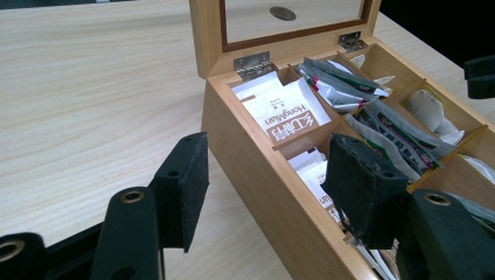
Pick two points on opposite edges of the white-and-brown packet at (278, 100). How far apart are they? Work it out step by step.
True size ~ 6.0 cm
Edge pixels: (262, 76), (301, 133)
Size in the image = sqrt((301 - 262)**2 + (133 - 76)**2) = 69 px
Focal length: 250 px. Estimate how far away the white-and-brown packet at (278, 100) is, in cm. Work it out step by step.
Distance = focal length * true size / size in the image = 250 * 6.0 / 69 = 21.7 cm
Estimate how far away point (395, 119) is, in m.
0.204
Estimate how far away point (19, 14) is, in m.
0.313
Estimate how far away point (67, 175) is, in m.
0.207
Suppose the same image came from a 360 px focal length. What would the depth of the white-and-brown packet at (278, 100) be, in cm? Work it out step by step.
Distance = focal length * true size / size in the image = 360 * 6.0 / 69 = 31.3 cm
